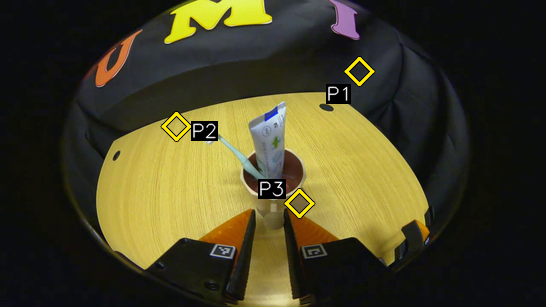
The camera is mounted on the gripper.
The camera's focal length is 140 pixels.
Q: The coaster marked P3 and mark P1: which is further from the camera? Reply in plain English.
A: I think mark P1.
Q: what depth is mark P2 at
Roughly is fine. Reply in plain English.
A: Roughly 392 mm from the viewpoint.
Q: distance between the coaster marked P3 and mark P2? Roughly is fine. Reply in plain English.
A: Around 479 mm, point to point.
